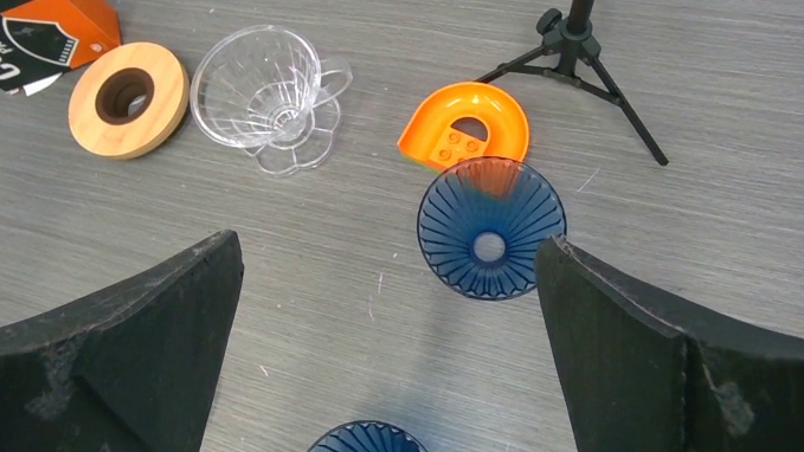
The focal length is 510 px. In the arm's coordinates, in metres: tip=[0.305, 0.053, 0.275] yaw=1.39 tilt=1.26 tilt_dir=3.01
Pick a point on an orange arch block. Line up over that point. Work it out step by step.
Orange arch block: at (433, 142)
Where the gripper would land: (446, 335)
Offset right in the image ≈ -0.004 m
Offset up in the image ≈ 0.149 m
Image right, in the arm's axes = (cos(yaw), sin(yaw)) = (cos(1.39), sin(1.39)) = (0.180, 0.984)
Image up, in the arm's axes = (-sin(yaw), cos(yaw)) = (-0.984, 0.180)
Move = offset right × image right + offset up × image up = -0.004 × (0.180, 0.984) + 0.149 × (-0.984, 0.180) = (-0.147, 0.023) m
New position = tip + move = (0.305, 0.053) + (-0.147, 0.023) = (0.158, 0.076) m
Length of the move = √((-0.147)² + 0.023²) = 0.149 m
Lined up already (within 0.02 m)? 0.149 ≥ 0.02, so no
